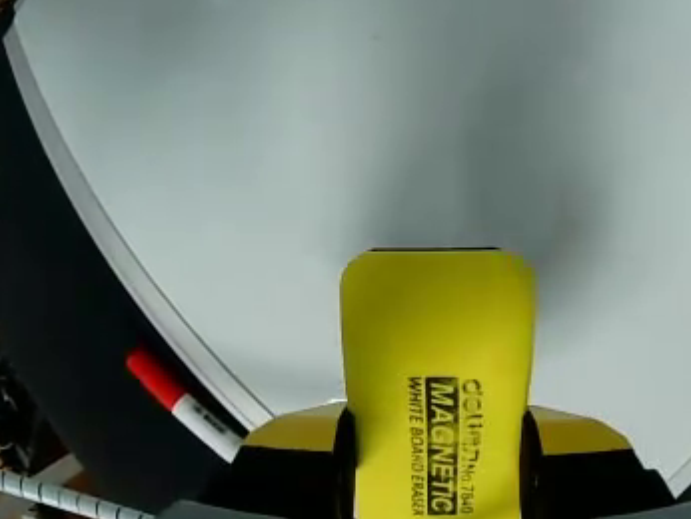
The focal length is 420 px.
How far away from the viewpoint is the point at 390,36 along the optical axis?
0.169 meters

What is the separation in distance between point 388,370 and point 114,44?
0.241 m

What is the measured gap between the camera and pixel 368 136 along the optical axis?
174 millimetres

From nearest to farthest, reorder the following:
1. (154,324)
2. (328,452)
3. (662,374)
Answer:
(328,452), (662,374), (154,324)

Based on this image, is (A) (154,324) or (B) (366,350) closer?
(B) (366,350)

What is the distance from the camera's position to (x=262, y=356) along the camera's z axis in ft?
0.628

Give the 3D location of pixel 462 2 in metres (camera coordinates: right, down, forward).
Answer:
(0.048, -0.117, 0.160)

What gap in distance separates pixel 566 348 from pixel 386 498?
4.25 inches

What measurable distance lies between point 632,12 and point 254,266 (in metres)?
0.218

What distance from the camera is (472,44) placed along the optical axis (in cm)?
16.1

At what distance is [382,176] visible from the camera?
174mm

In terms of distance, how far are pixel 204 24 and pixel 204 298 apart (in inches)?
5.46

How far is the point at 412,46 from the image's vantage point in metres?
0.167

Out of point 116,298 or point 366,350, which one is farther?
point 116,298

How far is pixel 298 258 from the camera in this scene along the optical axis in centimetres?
18.4

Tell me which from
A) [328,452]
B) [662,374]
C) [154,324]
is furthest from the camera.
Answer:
[154,324]

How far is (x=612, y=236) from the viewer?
0.154 meters

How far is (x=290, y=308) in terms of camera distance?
7.34 inches

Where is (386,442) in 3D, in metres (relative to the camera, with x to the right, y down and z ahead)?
(0.009, 0.046, 0.099)

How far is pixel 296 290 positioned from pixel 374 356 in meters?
0.090

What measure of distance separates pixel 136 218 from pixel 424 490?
18.5 centimetres

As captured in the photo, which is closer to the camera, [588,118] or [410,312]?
[410,312]

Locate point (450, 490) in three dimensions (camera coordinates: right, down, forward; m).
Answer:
(0.024, 0.060, 0.095)
